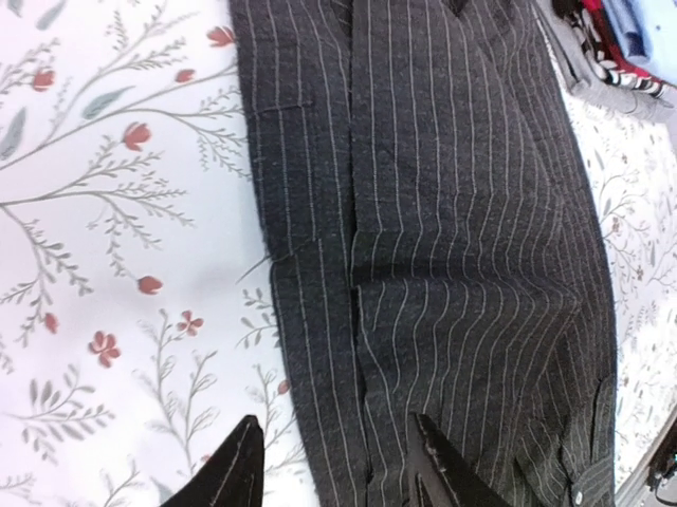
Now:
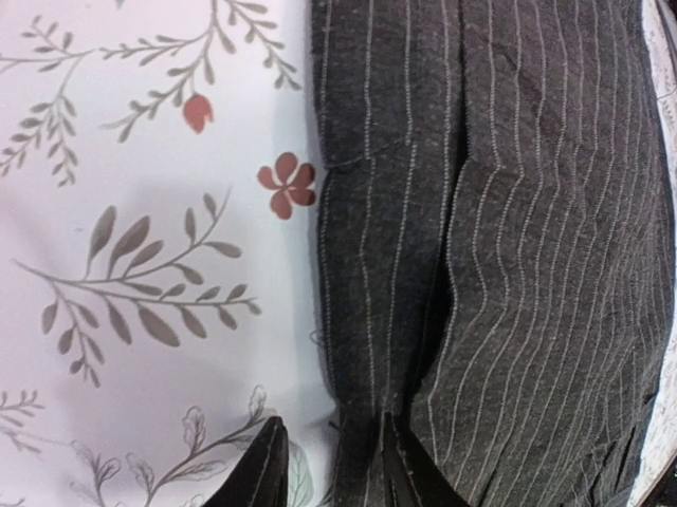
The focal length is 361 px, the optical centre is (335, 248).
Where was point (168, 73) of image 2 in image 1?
[31, 304]
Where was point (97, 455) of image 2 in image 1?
[68, 500]
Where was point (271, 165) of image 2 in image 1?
[92, 341]
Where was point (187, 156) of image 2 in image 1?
[54, 347]
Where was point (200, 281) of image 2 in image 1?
[82, 406]
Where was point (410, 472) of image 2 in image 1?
on the gripper
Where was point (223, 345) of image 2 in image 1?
[104, 436]
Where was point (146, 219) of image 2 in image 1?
[49, 382]
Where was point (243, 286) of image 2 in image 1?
[102, 405]
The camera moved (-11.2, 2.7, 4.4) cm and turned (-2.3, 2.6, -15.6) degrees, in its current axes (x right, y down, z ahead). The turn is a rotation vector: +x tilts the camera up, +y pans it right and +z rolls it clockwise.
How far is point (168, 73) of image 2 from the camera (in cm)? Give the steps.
In image 1: (31, 304)
Lens distortion: too large to triangulate
Estimated depth ≈ 8.1 cm
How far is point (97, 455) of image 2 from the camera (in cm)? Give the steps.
In image 1: (68, 500)
Lens distortion: too large to triangulate
Estimated depth ≈ 7.7 cm
